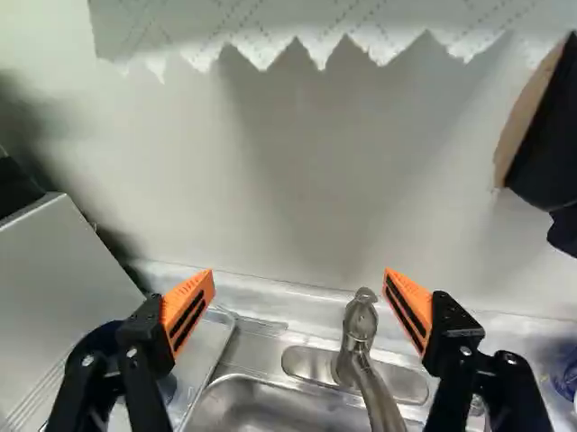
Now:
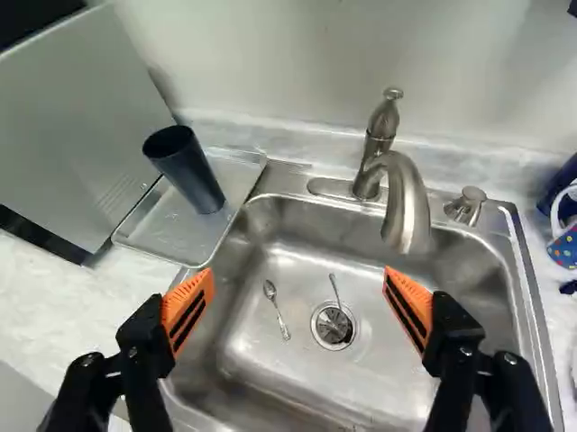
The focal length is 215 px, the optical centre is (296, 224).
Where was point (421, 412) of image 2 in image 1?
out of view
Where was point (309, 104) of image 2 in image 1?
[280, 268]
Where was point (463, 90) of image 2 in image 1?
[441, 267]
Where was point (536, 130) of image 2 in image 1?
[530, 299]
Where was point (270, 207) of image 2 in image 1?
[236, 390]
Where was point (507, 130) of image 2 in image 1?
[497, 300]
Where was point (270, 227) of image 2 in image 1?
[238, 409]
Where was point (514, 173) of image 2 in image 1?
[518, 342]
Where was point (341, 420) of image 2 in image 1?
out of view
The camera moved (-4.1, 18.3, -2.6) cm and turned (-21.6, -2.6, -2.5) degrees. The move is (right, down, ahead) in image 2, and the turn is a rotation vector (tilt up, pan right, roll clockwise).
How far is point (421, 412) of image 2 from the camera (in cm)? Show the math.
Match in image 1: out of view, so can't triangulate
Depth ≈ 43.2 cm
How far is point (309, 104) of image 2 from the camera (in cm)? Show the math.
Match in image 1: (280, 268)
Lens distortion: small
Corrected for the turn = (280, 268) rotated by (21.6, 2.6, 2.5) degrees = (290, 185)
Disparity in y = 185 - 104 = 81 px
Pixels from centre = 185 - 224 = -39 px
Depth = (focal length * move down - pixels from centre * move ahead) / disparity = (215 * 18.3 - (-39) * (-2.6)) / 81 = (3934.5 - 101.4) / 81 = 3833.1 / 81 = 47.3 cm
